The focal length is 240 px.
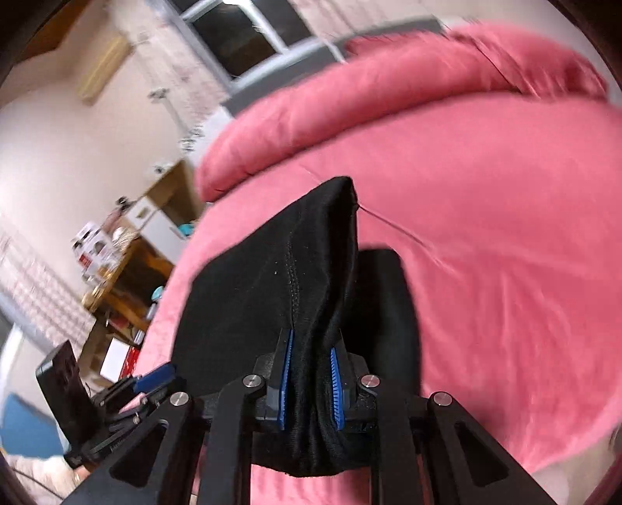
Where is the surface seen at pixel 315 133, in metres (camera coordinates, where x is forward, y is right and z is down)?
(0.585, 0.019, -0.380)

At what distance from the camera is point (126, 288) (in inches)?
52.47

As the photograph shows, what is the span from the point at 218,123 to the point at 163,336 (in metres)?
1.79

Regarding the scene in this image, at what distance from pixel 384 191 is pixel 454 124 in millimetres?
269

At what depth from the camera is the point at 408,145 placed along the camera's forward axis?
37.8 cm

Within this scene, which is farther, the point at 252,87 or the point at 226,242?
the point at 252,87

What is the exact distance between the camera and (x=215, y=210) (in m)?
0.73

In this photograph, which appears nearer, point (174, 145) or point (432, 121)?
point (432, 121)

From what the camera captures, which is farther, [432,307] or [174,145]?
[174,145]

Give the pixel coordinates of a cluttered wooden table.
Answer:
(128,264)

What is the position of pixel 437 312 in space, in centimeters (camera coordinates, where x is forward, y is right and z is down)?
(18.5, 11.2, 3.7)

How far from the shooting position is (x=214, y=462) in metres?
0.04

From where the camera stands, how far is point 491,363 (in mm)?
132

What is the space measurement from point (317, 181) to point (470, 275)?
0.35 metres

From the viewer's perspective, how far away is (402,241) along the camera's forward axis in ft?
0.83

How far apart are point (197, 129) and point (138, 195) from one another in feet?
3.30

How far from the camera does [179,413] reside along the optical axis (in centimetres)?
5.6

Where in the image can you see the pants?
(249, 288)

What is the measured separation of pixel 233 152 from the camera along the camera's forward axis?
25.82 inches
